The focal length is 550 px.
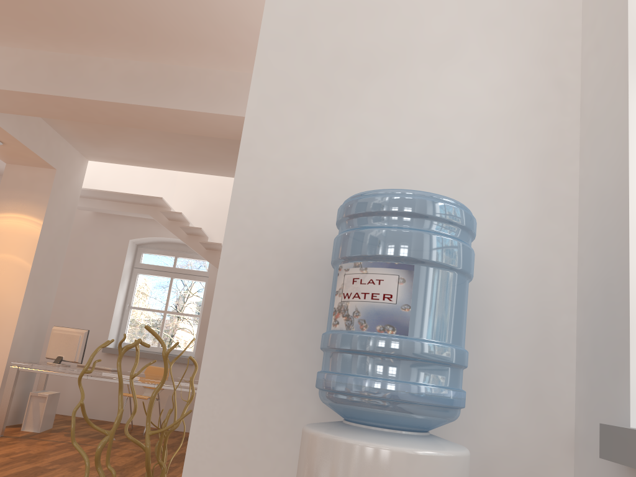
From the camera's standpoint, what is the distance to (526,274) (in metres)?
1.72

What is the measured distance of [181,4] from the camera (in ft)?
12.7

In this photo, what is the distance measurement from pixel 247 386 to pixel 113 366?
23.0ft

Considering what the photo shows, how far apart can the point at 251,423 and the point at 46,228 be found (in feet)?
19.2

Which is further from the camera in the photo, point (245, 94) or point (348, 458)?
point (245, 94)

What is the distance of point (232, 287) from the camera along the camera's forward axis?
173 centimetres

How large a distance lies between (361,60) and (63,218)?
6.05m

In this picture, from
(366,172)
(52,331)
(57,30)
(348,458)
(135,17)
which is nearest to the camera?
(348,458)

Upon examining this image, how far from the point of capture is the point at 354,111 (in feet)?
6.13

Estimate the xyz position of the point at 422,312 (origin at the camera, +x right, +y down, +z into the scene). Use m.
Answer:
(0.24, 0.17, 1.28)

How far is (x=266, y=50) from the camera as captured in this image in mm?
1930

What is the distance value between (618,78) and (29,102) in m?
4.74

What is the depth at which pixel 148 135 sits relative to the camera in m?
6.28

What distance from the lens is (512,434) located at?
1.61m

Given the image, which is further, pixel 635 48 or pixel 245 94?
pixel 245 94

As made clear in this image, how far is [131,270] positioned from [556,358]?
25.8ft

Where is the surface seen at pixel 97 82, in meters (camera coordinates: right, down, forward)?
(-1.86, -1.32, 4.64)

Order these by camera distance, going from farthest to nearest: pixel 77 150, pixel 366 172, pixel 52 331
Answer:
1. pixel 77 150
2. pixel 52 331
3. pixel 366 172

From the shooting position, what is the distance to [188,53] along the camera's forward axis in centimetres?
446

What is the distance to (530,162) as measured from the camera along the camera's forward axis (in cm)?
181

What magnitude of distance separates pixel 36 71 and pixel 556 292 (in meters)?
4.60

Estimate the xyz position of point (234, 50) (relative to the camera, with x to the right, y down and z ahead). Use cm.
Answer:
(-66, -148, 434)

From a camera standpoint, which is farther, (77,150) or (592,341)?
(77,150)
